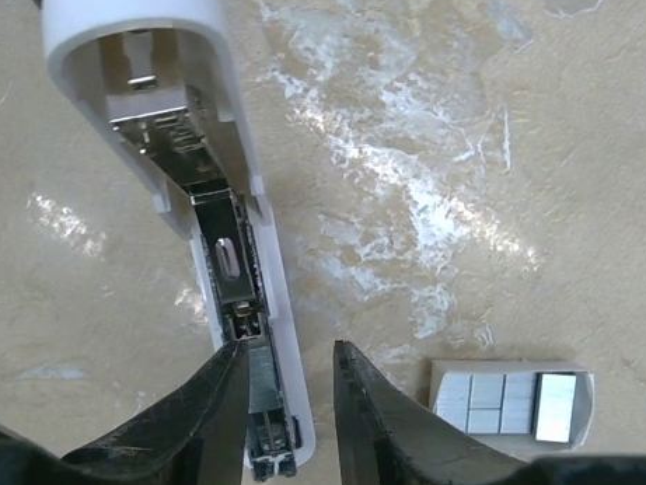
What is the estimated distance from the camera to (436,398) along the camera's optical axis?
19.9cm

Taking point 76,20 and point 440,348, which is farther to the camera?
point 440,348

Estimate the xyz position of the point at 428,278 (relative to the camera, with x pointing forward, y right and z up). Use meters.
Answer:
(0.204, 0.038, -0.013)

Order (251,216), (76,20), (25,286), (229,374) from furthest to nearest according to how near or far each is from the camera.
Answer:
(25,286), (251,216), (229,374), (76,20)

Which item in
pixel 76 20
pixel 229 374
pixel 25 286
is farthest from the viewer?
pixel 25 286

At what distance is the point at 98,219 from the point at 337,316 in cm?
9.2

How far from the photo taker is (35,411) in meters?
0.20

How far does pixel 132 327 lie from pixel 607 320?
17.8 cm

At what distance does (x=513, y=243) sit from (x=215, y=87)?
0.458ft

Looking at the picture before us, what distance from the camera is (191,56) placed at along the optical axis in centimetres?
9.0

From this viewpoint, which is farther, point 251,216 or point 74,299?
point 74,299

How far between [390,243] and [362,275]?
1.5 cm

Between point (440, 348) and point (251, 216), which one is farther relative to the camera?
point (440, 348)

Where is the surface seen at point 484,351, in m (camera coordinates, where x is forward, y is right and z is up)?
(0.209, 0.061, -0.041)

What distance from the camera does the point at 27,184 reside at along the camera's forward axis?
188mm

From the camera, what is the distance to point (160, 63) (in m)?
0.09

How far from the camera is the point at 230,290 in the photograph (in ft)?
0.53

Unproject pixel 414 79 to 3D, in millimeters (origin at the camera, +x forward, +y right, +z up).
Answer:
(195, 31, 56)

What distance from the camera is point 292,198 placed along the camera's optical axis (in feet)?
0.64

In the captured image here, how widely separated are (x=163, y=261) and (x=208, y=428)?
0.12 m

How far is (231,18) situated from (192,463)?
0.16 meters

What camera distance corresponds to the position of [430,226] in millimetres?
201

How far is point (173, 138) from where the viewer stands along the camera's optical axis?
0.333 feet
